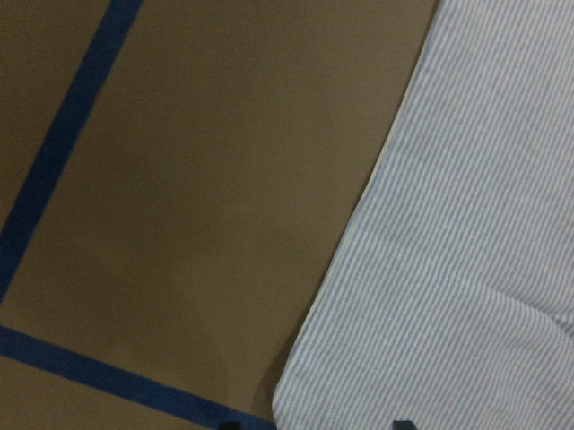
(1) What's the camera's distance to the spot at (x=474, y=195)? Measure in mm.
Solution: The camera is 172 mm from the spot at (x=474, y=195).
(2) Guess how far the spot at (x=23, y=338) is from the lens. Measure in mm.
Solution: Close to 147 mm.
(3) How far is the spot at (x=150, y=347) from me, looking through this camera? Measure in mm.
Solution: Approximately 155 mm.
(4) Where along the depth axis is the spot at (x=187, y=381), counting from the camera? Measure in mm.
Solution: Estimated at 157 mm.
(5) How far does the camera sit from the spot at (x=436, y=365)? Measure in mm.
Solution: It's 169 mm away.
